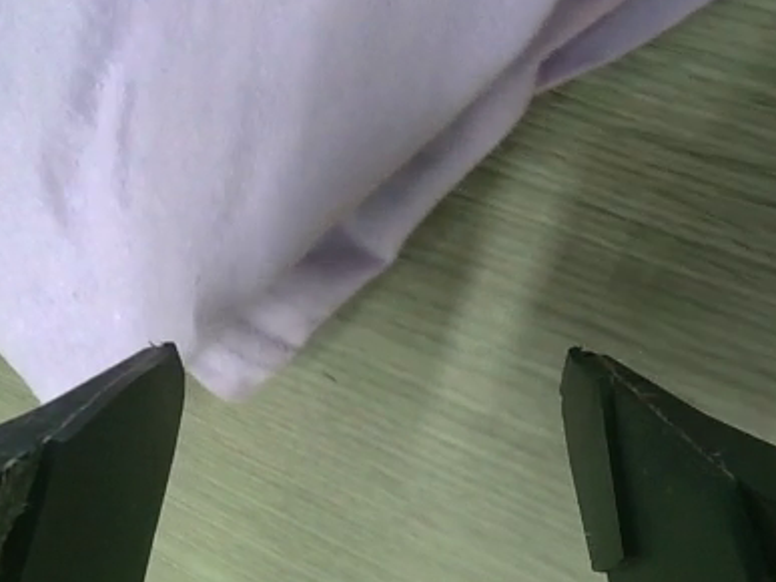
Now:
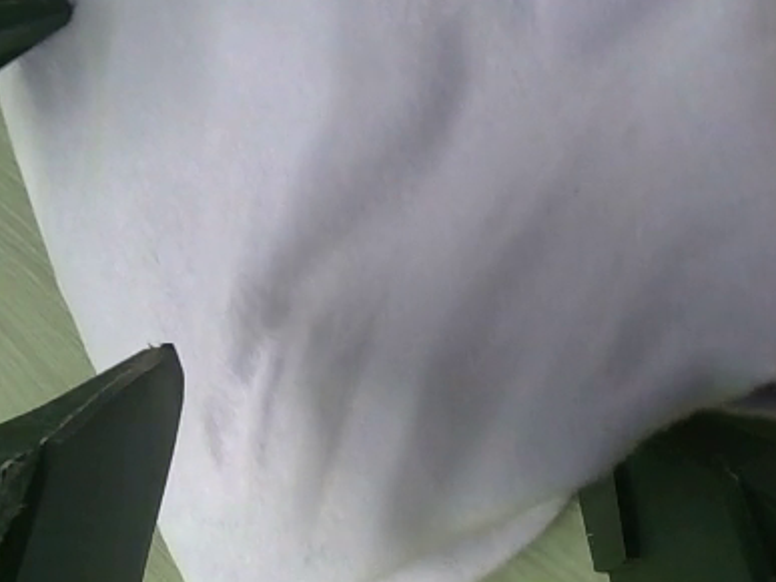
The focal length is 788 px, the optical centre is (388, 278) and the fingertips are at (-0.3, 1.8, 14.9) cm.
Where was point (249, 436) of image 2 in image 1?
[102, 179]
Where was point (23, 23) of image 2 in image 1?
out of view
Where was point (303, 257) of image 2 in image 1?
out of view
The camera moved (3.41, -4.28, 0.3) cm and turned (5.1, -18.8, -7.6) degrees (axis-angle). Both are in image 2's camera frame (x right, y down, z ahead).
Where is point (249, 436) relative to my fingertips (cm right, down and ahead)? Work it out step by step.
Same point in image 1: (102, 179)
Lens distortion: small
Without the rotation = (102, 179) rotated by (-5.1, 18.8, 7.6) degrees = (383, 236)
Disparity in y = 236 - 436 = -200 px
Pixels from centre = 236 - 278 = -42 px
Depth = (focal length · move down - pixels from centre · move ahead) / disparity = (788 · (-4.28) - (-42) · 0.3) / (-200) = (-3372.64 - (-12.6)) / (-200) = -3360.04 / (-200) = 16.8 cm
Right of the camera = (x - centre x) · depth / focal length = (249 - 388) · 16.8 / 788 = -3.0 cm
Down from the camera = (y - centre y) · depth / focal length = (436 - 278) · 16.8 / 788 = 3.4 cm
From the fingertips = (right, down, depth) - fingertips = (-3.0, 3.4, 16.8) - (-0.3, 1.8, 14.9) = (-2.7, 1.6, 1.9) cm
Would closing now pinch that exact spot? no
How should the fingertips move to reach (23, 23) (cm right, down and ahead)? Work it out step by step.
Same point in image 1: out of view, so can't triangulate
Depth by eye ≈ 18.5 cm
Right of the camera ≈ -8.7 cm
Down from the camera ≈ -6.1 cm
From the fingertips = (right, down, depth) - fingertips = (-8.7, -6.1, 18.5) - (-0.3, 1.8, 14.9) = (-8.4, -7.9, 3.6) cm
Would closing now pinch that exact spot? no
